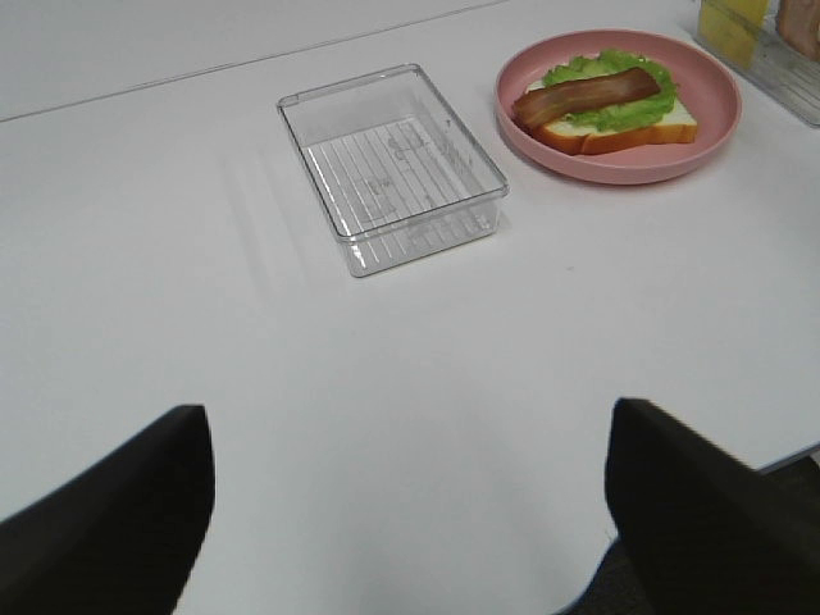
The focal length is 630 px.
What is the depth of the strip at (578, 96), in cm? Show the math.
Real span ≈ 12.5 cm
Edge pixels: (515, 115), (651, 75)
Apparent span = √((651 − 515)² + (115 − 75)²) = 142 px
Distance from the camera = focal length × real span ÷ apparent span = 630 × 12.5 ÷ 142 = 55.5 cm
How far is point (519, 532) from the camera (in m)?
0.348
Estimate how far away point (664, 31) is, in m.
0.680
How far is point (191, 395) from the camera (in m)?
0.416
